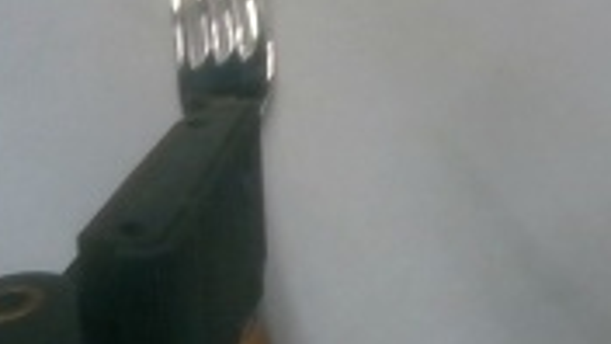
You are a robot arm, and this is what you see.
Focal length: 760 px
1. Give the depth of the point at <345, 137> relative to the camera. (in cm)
I'd say 17.9 cm.
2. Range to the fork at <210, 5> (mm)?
The depth is 195 mm.
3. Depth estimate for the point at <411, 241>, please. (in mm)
That's 170 mm.
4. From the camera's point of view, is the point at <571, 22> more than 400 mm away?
no
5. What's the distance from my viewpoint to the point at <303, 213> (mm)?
It's about 178 mm away.
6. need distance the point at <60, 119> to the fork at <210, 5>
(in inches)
My estimate is 1.8 in.
